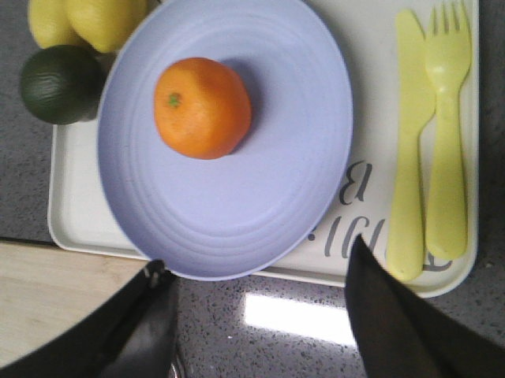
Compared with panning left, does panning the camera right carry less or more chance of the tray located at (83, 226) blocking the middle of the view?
Less

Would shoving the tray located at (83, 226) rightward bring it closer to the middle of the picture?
Yes

